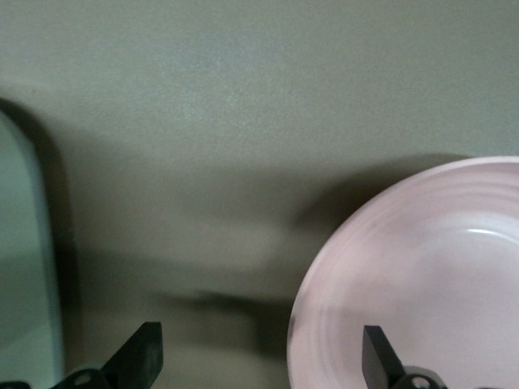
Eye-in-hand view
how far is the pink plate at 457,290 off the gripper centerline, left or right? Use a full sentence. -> Measured left/right from the fingertips, the pink plate at 457,290 sits 10.7 centimetres right.
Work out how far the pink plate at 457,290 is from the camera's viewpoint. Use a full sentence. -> The distance from the camera to the pink plate at 457,290 is 18.9 centimetres.
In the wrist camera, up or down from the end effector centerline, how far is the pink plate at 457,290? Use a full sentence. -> In the wrist camera image, the vertical offset of the pink plate at 457,290 from the gripper's pointing line is 1.8 centimetres up.
